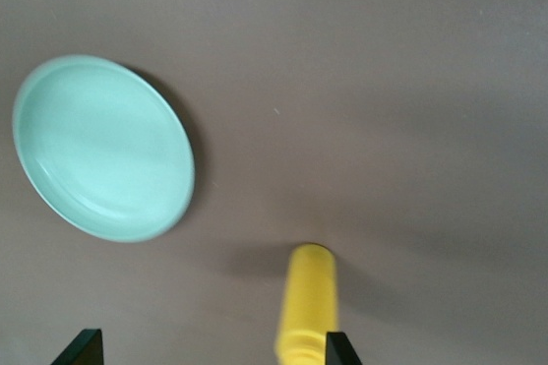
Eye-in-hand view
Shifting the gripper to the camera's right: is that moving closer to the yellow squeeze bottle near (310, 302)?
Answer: yes
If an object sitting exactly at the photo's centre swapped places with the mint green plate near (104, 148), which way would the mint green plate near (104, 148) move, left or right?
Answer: right
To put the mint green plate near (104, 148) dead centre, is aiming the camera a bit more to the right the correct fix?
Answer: no
